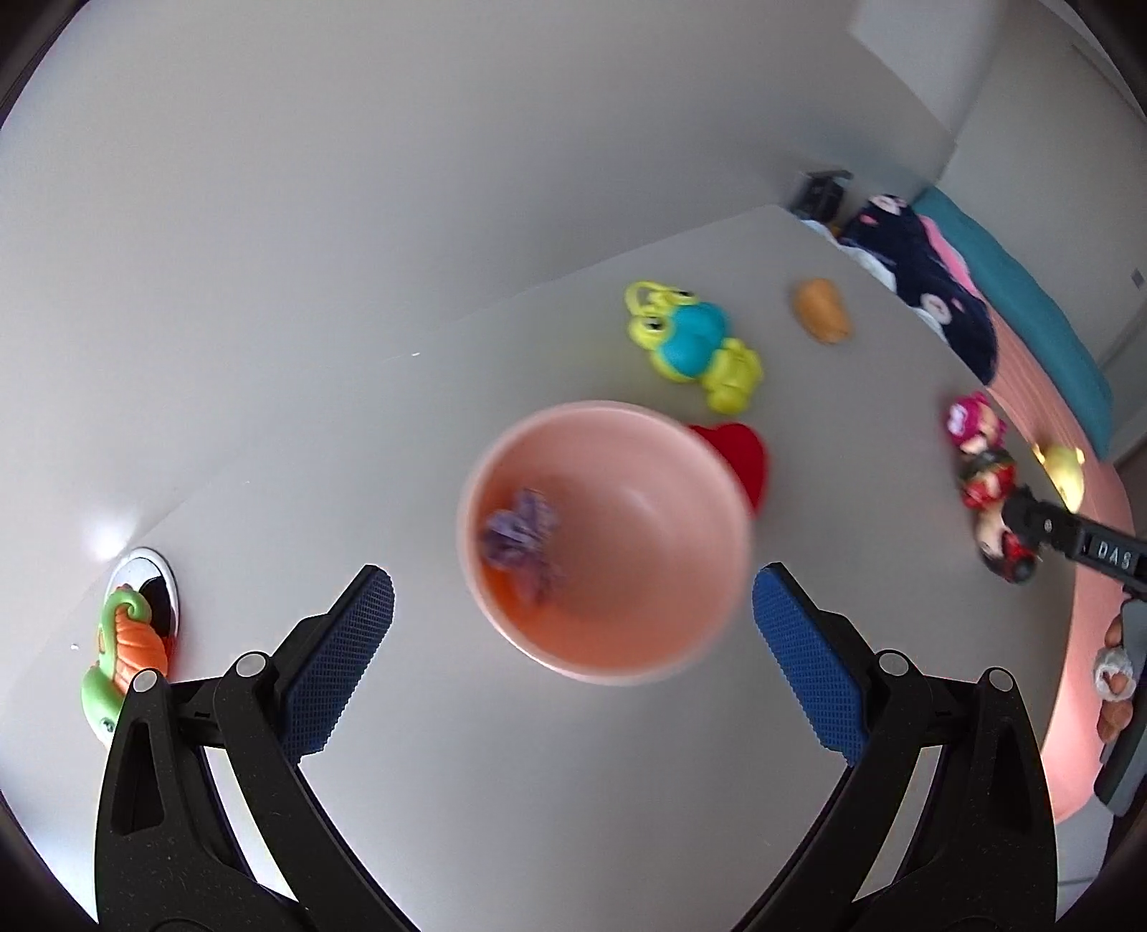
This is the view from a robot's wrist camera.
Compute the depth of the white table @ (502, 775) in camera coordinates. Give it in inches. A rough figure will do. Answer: 5 inches
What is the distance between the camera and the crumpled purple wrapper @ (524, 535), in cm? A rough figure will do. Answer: 14 centimeters
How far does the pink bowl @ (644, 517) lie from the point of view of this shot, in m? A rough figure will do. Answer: 0.16 meters
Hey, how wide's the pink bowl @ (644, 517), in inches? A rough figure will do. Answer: 4 inches
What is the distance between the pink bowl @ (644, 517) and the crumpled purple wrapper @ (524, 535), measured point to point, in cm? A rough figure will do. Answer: 5 centimeters
